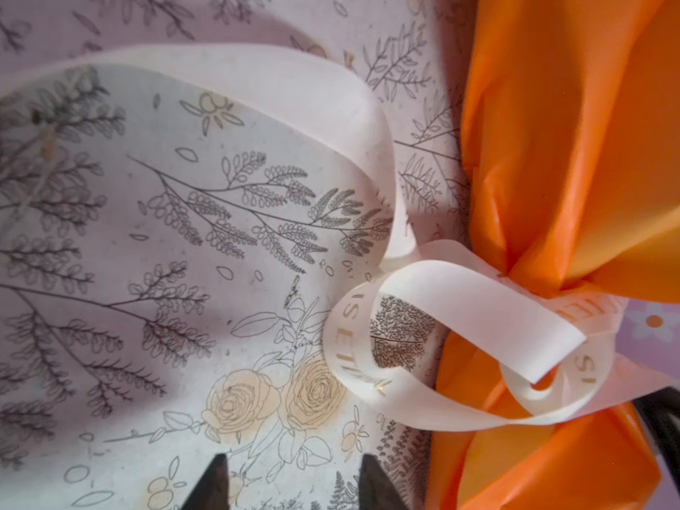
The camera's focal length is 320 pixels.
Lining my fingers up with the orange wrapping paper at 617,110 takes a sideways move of 115 mm right.
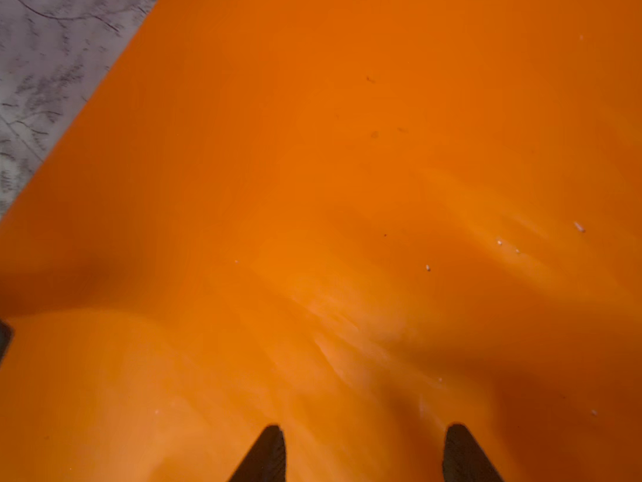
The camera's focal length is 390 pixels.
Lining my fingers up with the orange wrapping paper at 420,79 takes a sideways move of 20 mm right.
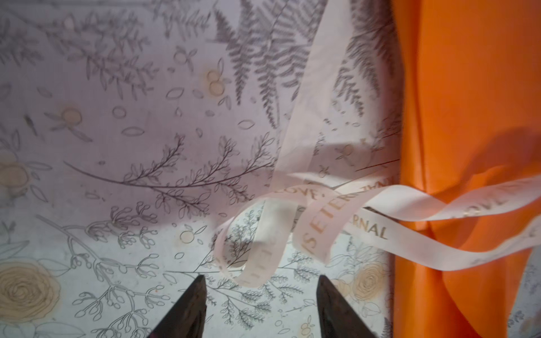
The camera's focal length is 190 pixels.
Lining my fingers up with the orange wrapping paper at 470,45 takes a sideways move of 124 mm right.
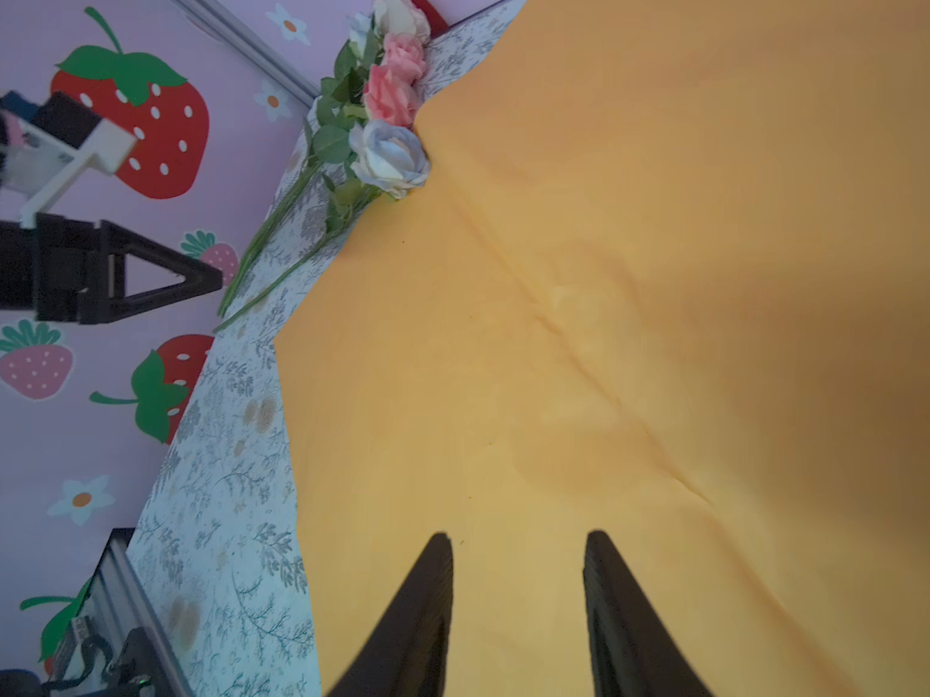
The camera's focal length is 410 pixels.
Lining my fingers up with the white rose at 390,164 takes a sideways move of 121 mm left.
